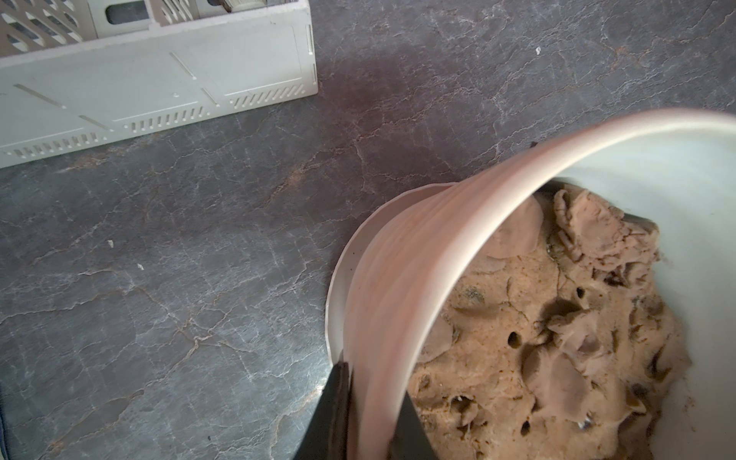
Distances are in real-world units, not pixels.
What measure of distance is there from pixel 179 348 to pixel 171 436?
0.220 ft

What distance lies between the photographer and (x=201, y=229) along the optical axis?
21.9 cm

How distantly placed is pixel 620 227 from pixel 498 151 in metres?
0.14

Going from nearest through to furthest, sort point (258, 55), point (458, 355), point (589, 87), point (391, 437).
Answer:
point (391, 437) → point (458, 355) → point (258, 55) → point (589, 87)

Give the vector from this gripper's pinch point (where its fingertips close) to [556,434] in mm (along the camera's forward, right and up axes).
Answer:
(38, 99, -49)

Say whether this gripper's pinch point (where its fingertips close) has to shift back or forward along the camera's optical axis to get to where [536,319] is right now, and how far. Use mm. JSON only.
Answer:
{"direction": "forward", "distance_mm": 40}

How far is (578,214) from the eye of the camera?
132mm

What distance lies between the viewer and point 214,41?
0.15m

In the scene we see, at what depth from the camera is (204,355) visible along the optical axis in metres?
0.22

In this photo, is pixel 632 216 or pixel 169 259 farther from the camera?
pixel 169 259

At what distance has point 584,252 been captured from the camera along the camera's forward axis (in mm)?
136

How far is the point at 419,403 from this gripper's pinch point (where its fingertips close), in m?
0.04

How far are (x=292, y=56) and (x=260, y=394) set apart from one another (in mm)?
252

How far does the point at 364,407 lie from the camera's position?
2.57 inches

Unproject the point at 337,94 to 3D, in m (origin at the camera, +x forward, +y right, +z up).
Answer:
(0.236, -0.026, 0.115)

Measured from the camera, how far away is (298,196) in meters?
0.23

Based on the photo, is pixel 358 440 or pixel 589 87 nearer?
pixel 358 440

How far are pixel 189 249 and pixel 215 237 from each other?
2.3 cm

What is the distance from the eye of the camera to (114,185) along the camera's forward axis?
21.2 centimetres

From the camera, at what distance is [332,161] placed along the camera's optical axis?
0.23 meters

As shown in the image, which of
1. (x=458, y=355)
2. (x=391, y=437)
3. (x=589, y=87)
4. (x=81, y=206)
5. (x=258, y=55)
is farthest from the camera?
(x=589, y=87)

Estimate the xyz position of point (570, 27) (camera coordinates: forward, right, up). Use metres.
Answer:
(0.268, 0.214, 0.196)

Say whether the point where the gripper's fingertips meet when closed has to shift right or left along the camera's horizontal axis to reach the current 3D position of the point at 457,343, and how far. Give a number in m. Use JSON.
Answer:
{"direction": "right", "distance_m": 0.046}

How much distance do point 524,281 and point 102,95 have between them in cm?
27.3

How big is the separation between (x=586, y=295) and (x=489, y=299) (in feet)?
0.18

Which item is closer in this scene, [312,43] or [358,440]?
[358,440]

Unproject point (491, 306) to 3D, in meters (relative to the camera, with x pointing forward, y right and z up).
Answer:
(0.133, 0.065, -0.038)
